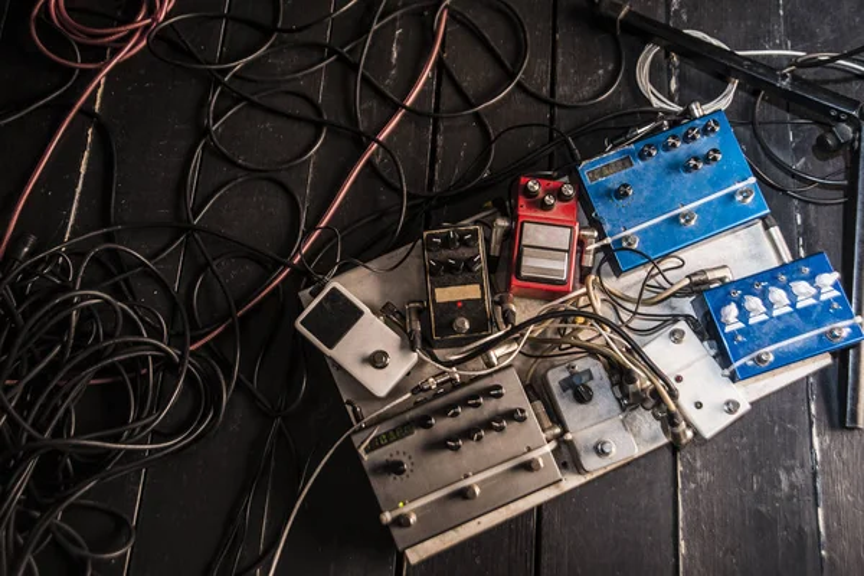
Is the camera more than 700 mm away from the blue effects pedal at (671, 190)? -> yes
Check if the point at (601, 419) is closer to camera than the point at (154, 108). -> yes
I want to know how far the black pedal body at (457, 285) is from the camera. (in mm) -> 1035 mm
Straight-line distance, the point at (601, 419) to the black pedal body at (457, 285), in mm? -> 216 mm
